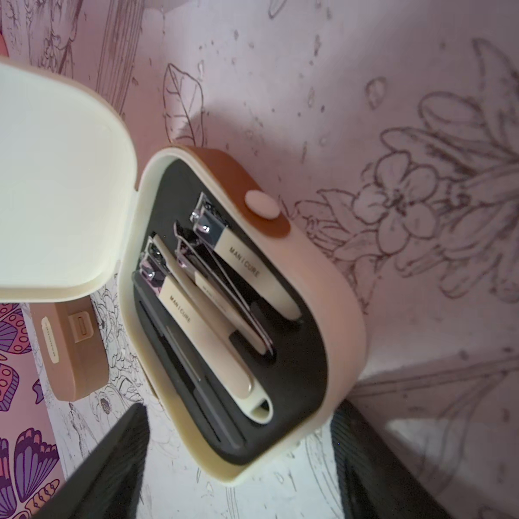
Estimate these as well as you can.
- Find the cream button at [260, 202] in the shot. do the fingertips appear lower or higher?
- The fingertips are lower in the shot.
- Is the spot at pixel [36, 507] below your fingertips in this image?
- Yes.
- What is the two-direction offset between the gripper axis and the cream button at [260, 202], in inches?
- Shift 0.2 inches right and 2.4 inches up.
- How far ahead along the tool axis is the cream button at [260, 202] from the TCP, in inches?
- 0.9 inches more.
